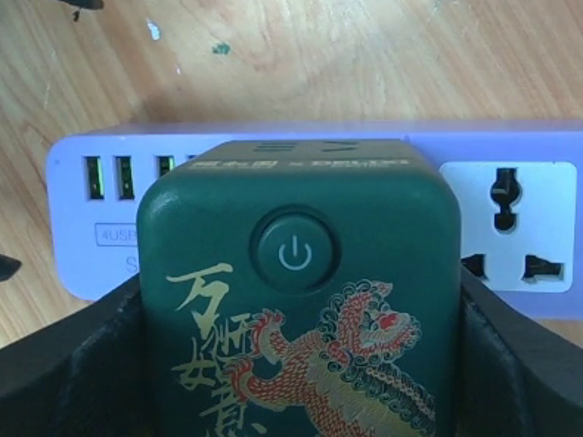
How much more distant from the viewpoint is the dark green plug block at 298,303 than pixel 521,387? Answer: ~0.028 metres
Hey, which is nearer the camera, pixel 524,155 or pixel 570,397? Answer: Pixel 570,397
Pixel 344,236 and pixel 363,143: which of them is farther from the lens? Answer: Pixel 363,143
